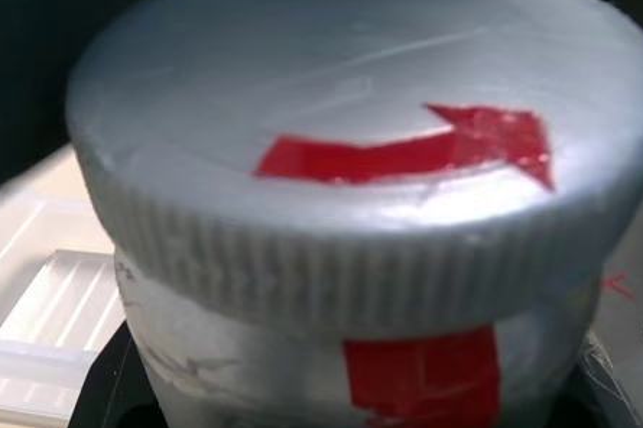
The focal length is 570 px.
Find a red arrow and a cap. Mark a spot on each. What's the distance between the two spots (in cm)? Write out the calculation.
Red arrow: at (486, 135), depth ≈ 5.3 cm
Cap: at (354, 145), depth ≈ 5.3 cm
Gap across the image ≈ 1.2 cm
Depth gap = 5.3 - 5.3 = 0.0 cm
Distance = √(gap across the image² + depth gap²) = √(1.2² + 0.0²) = 1.2 cm
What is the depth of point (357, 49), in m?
0.063
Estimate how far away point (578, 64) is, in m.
0.061
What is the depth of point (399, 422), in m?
0.061
